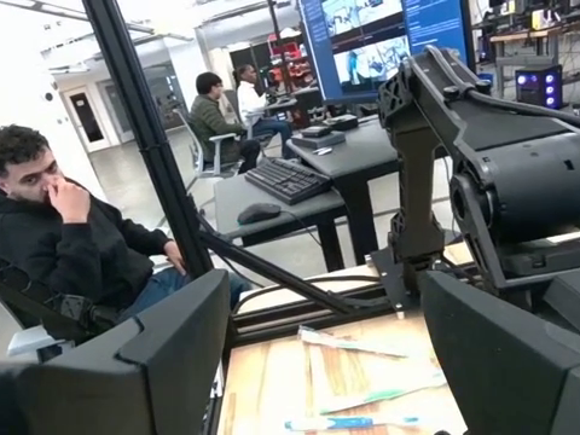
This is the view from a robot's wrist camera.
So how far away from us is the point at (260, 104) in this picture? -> 410.5 centimetres
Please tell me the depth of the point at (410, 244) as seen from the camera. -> 62.8 centimetres
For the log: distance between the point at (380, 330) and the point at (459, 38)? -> 64.0 centimetres
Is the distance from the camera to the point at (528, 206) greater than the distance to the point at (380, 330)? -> no
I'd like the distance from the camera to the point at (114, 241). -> 134.4 centimetres
